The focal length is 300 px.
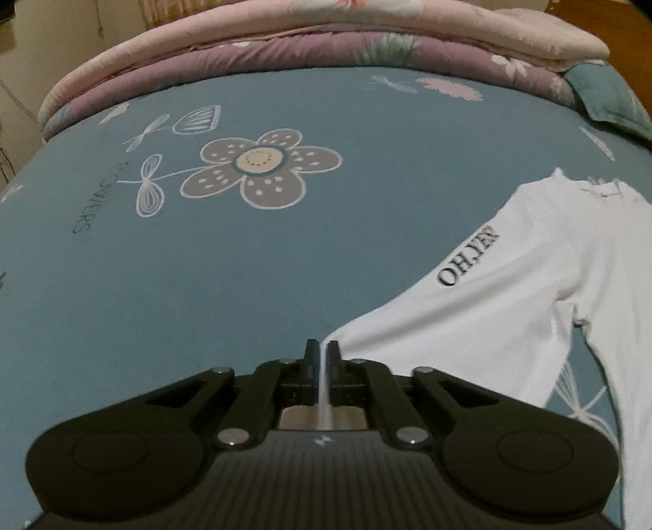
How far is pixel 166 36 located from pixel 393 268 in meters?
0.80

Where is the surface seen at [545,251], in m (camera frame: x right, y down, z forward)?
(0.203, -0.022, 0.224)

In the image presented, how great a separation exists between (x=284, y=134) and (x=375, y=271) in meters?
0.24

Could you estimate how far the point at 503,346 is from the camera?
17.2 cm

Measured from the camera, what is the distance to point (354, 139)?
34.3cm

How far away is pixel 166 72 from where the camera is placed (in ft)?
1.82

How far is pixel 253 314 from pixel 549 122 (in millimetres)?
698

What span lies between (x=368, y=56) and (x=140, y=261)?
0.67 metres

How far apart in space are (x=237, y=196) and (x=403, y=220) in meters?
0.15

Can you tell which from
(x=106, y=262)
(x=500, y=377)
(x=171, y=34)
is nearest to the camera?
(x=500, y=377)

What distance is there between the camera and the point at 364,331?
183mm

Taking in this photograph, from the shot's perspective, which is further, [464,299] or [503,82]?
[503,82]

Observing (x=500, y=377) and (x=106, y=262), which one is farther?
(x=106, y=262)

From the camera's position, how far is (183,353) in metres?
0.18

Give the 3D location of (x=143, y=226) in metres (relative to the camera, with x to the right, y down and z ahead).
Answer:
(-0.173, -0.047, 0.254)

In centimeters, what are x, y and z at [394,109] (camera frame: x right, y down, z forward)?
(11.0, -25.7, 41.2)

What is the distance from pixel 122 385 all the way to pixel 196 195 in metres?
0.19

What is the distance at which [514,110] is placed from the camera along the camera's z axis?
47.2 cm

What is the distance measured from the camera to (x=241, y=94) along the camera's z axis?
0.47 m

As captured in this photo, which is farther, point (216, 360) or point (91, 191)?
point (91, 191)

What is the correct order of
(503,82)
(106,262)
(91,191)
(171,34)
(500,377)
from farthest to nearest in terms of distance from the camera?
(503,82), (171,34), (91,191), (106,262), (500,377)

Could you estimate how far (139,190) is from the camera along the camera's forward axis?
11.56 inches

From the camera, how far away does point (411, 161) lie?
313 millimetres
